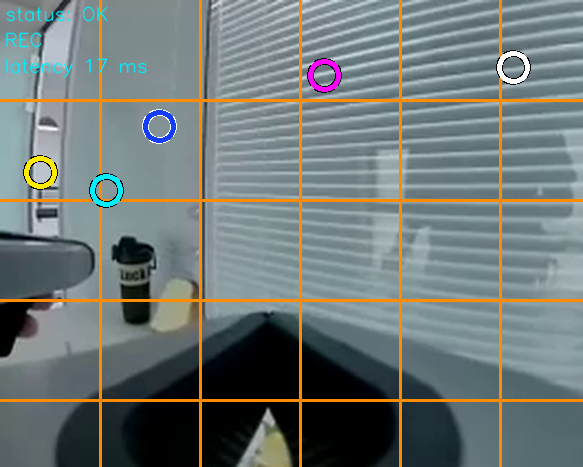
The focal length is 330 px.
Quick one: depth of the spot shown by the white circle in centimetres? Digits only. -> 36.0
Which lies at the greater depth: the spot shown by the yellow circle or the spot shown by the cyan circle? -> spot shown by the yellow circle
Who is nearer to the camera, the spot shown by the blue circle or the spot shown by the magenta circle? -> spot shown by the magenta circle
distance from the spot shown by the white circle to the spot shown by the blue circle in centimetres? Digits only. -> 81.8
